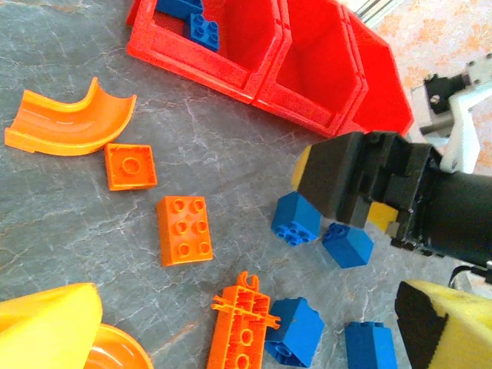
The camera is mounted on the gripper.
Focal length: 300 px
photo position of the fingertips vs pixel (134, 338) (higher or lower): higher
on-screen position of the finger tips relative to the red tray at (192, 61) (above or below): below
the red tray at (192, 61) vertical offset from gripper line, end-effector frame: 56 millimetres up
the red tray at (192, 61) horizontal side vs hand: left
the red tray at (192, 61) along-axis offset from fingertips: 205 millimetres
